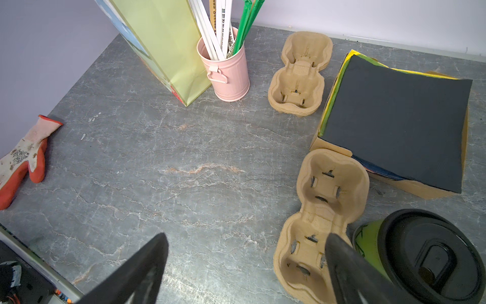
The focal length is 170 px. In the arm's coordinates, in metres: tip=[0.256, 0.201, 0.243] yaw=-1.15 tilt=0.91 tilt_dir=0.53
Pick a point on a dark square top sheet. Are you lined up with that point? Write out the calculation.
Dark square top sheet: pixel (397, 115)
Spot straight below the gripper: (262, 235)
Error right in the picture ≈ 0.250 m
Error up in the picture ≈ 0.179 m
Picture right, in the arm's axes = (cos(yaw), sin(yaw)) = (cos(-1.15), sin(-1.15)) = (0.408, -0.913)
Picture up, in the arm's axes = (-sin(yaw), cos(yaw)) = (0.913, 0.408)
Move = error right × picture right + error up × picture up = 0.250 × (0.408, -0.913) + 0.179 × (0.913, 0.408) = (0.265, -0.155) m
New position = tip + move = (0.256, 0.201) + (0.265, -0.155) = (0.521, 0.046) m
Length of the move = √(0.265² + (-0.155)²) = 0.307 m
Lined up (within 0.02 m)? 0.307 ≥ 0.02, so no
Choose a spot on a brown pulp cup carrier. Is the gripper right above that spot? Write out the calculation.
Brown pulp cup carrier: pixel (333, 179)
Spot straight below the gripper: (262, 235)
Error right in the picture ≈ 0.137 m
Error up in the picture ≈ 0.088 m
Picture right, in the arm's axes = (cos(yaw), sin(yaw)) = (cos(-1.15), sin(-1.15)) = (0.408, -0.913)
Picture up, in the arm's axes = (-sin(yaw), cos(yaw)) = (0.913, 0.408)
Move = error right × picture right + error up × picture up = 0.137 × (0.408, -0.913) + 0.088 × (0.913, 0.408) = (0.136, -0.089) m
New position = tip + move = (0.256, 0.201) + (0.136, -0.089) = (0.392, 0.112) m
Length of the move = √(0.136² + (-0.089)²) = 0.163 m
Lined up (within 0.02 m)? 0.163 ≥ 0.02, so no
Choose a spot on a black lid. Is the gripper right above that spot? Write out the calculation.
Black lid: pixel (431, 260)
Spot straight below the gripper: (262, 235)
Error right in the picture ≈ 0.174 m
Error up in the picture ≈ -0.020 m
Picture right, in the arm's axes = (cos(yaw), sin(yaw)) = (cos(-1.15), sin(-1.15)) = (0.408, -0.913)
Picture up, in the arm's axes = (-sin(yaw), cos(yaw)) = (0.913, 0.408)
Move = error right × picture right + error up × picture up = 0.174 × (0.408, -0.913) + (-0.020) × (0.913, 0.408) = (0.053, -0.167) m
New position = tip + move = (0.256, 0.201) + (0.053, -0.167) = (0.309, 0.034) m
Length of the move = √(0.053² + (-0.167)²) = 0.175 m
Lined up (within 0.02 m)? 0.175 ≥ 0.02, so no
